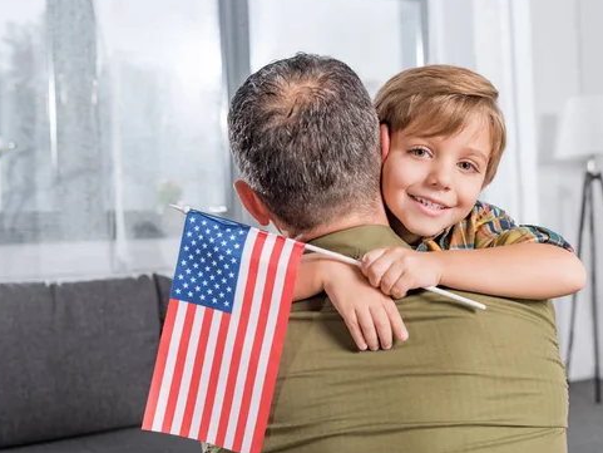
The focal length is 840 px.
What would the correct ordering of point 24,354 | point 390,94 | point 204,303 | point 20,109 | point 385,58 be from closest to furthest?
point 204,303, point 390,94, point 24,354, point 20,109, point 385,58

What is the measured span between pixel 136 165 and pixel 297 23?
1011 mm

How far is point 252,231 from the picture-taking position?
92 cm

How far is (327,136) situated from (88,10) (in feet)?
8.40

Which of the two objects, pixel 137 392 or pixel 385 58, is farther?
pixel 385 58

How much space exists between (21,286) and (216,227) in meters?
1.80

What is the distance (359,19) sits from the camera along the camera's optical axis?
3913mm

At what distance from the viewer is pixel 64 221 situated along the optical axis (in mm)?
3107

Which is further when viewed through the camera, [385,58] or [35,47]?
[385,58]

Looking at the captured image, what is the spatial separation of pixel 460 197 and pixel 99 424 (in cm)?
173

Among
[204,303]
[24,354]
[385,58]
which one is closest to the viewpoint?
[204,303]

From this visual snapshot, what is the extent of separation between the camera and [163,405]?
954mm

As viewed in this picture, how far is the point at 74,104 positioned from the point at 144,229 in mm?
543

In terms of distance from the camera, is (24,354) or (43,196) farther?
(43,196)

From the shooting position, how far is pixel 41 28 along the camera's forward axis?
3.08 m

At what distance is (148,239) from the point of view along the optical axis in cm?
331

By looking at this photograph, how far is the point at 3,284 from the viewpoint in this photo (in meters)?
2.55

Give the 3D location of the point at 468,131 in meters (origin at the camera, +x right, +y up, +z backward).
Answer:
(0.22, 0.12, -1.09)

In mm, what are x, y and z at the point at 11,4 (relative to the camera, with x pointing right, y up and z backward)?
(-1036, 794, -3032)

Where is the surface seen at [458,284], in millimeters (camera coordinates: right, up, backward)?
(164, -60, -884)

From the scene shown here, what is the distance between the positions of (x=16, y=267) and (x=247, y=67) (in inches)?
50.1

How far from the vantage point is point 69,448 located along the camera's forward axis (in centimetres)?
235

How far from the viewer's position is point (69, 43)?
312cm
